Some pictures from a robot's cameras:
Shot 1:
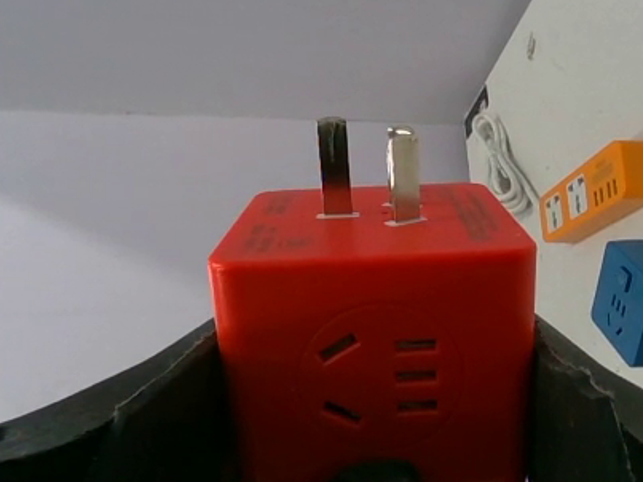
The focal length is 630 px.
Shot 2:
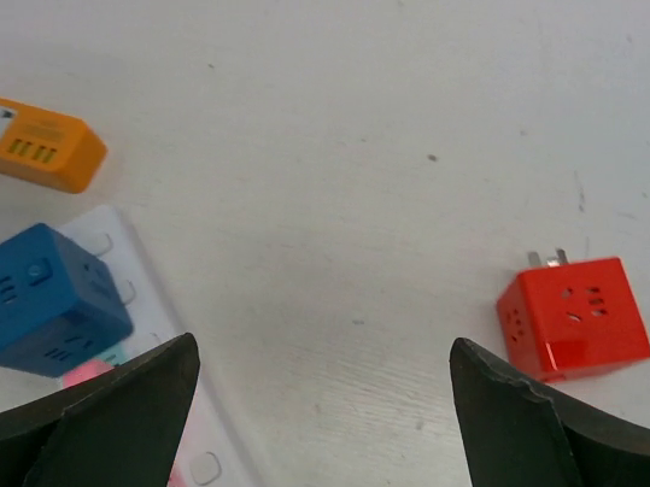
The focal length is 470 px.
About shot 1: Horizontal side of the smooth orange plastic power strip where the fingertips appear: left
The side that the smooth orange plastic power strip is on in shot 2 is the left.
